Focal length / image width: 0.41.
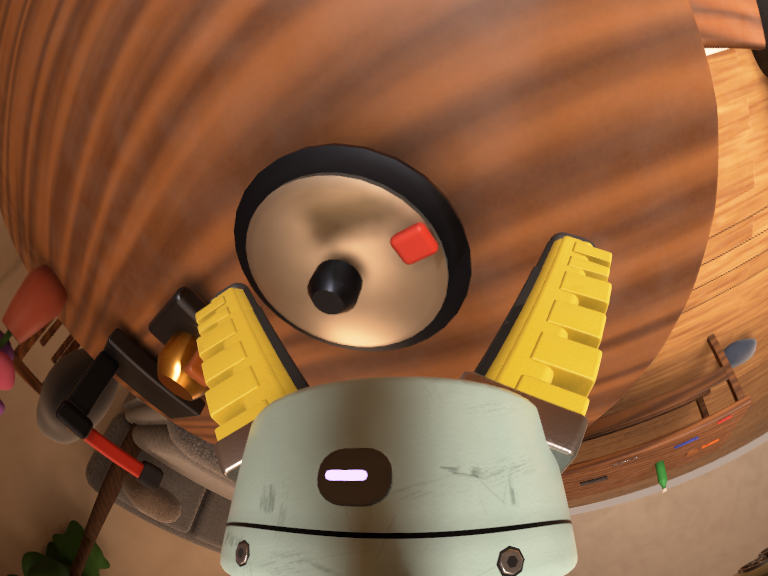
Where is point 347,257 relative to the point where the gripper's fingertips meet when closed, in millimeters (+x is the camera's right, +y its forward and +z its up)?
(-23, 34, 15)

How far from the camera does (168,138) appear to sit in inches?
6.24

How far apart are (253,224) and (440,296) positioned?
103mm

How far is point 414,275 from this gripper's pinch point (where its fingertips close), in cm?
3.6

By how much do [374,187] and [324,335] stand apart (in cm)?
10.4

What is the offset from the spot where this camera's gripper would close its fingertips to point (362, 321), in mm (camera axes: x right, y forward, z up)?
(-17, 61, -19)

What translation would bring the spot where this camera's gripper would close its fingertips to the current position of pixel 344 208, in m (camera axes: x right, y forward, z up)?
(-0.022, 0.017, 0.036)

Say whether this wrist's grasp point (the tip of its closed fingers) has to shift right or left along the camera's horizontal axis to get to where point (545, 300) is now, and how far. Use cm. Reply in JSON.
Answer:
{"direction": "right", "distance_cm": 3.7}

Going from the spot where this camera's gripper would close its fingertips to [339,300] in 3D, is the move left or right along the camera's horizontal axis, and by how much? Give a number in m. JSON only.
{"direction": "left", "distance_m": 0.026}

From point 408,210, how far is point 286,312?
4.02 inches

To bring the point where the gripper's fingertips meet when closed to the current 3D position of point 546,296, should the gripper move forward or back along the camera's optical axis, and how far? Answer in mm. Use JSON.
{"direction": "back", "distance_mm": 43}

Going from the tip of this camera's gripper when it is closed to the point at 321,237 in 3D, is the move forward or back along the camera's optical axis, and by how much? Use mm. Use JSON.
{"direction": "forward", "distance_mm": 29}

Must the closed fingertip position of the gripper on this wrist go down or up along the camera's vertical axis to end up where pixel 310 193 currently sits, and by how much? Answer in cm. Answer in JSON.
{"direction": "up", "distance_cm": 4.3}

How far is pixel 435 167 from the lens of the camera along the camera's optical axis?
5.92 inches

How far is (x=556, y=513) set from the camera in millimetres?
33

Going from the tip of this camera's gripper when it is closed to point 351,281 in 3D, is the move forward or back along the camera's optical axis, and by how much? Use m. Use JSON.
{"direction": "forward", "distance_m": 0.031}

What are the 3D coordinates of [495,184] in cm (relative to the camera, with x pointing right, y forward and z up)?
(5.8, 15.0, 5.3)

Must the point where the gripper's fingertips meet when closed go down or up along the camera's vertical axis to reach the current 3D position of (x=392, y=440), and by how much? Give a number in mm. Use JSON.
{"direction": "down", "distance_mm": 19}

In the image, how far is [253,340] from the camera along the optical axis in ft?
0.281

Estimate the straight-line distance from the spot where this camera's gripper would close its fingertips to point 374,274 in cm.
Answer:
4.0
